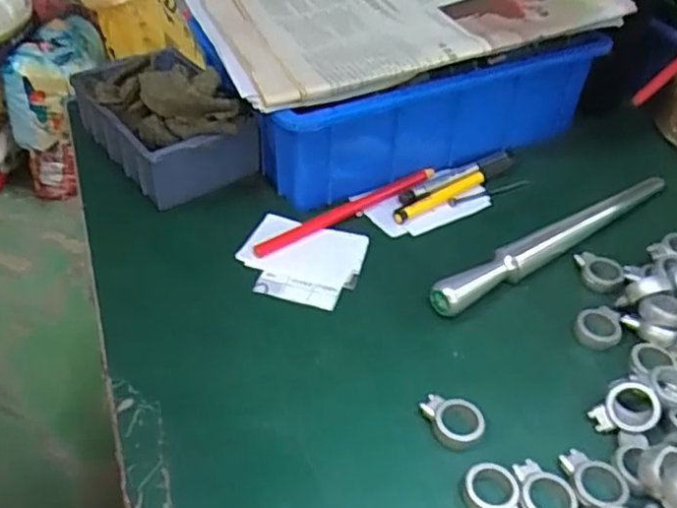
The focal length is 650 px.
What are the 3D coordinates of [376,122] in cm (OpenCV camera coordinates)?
(2.7, -9.3, 46.2)

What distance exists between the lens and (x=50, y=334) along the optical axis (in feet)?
4.762

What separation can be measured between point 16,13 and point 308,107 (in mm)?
1854

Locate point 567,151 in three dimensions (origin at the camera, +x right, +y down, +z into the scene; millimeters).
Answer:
(197, -89, 571)

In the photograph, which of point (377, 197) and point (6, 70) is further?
point (6, 70)

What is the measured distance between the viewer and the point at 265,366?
377 mm

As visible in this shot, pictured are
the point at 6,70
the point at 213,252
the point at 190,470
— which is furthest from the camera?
the point at 6,70

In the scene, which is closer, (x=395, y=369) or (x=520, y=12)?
(x=395, y=369)

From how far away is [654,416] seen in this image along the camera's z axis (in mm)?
346

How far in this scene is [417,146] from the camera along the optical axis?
527mm

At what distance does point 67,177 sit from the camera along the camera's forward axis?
6.002ft

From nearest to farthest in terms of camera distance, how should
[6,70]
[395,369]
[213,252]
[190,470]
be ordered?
[190,470], [395,369], [213,252], [6,70]

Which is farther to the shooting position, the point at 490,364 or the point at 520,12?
the point at 520,12

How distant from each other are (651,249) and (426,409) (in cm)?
20.3

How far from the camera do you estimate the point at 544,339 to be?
40.5 cm

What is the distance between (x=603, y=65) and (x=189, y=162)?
371mm

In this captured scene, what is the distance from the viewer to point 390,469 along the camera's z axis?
338mm

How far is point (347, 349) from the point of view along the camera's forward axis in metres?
0.392

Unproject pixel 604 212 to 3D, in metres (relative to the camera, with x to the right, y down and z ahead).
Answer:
(0.193, -0.030, 0.481)

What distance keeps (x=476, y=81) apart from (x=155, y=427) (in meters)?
0.321

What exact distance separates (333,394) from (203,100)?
0.225 meters

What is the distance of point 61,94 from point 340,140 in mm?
1598

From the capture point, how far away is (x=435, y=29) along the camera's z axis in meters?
0.482
